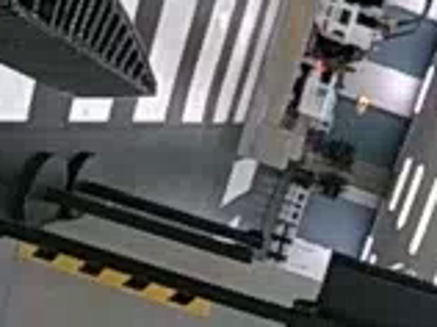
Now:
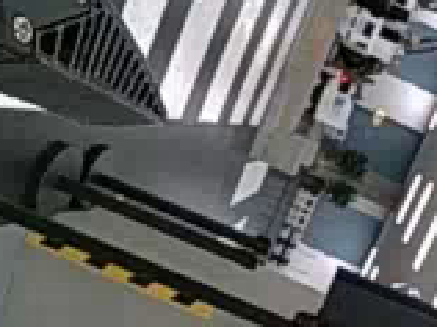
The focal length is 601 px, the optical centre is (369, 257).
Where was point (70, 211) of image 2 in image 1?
[60, 221]
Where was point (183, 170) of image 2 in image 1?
[171, 172]
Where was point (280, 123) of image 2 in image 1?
[265, 118]
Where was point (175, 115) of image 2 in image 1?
[158, 113]
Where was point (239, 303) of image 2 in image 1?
[236, 295]
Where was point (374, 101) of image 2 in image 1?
[357, 89]
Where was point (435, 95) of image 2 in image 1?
[418, 78]
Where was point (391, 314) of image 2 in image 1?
[389, 294]
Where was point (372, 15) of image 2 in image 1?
[347, 2]
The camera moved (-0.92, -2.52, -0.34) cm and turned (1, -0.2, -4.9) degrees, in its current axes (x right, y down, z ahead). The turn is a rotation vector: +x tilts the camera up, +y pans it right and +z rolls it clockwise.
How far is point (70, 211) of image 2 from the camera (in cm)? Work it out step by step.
Same point in image 1: (60, 221)
Lens distortion: small
Corrected for the turn = (60, 221) rotated by (-1, 0.2, 4.9) degrees = (67, 205)
Shift in y = 205 - 211 = -6 px, too small to triangulate
Depth ≈ 251.7 cm
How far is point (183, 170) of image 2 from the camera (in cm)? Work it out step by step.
Same point in image 1: (171, 172)
Lens distortion: small
Corrected for the turn = (171, 172) rotated by (-1, 0.2, 4.9) degrees = (181, 166)
Shift in y = 166 - 170 = -4 px, too small to triangulate
Depth ≈ 412.8 cm
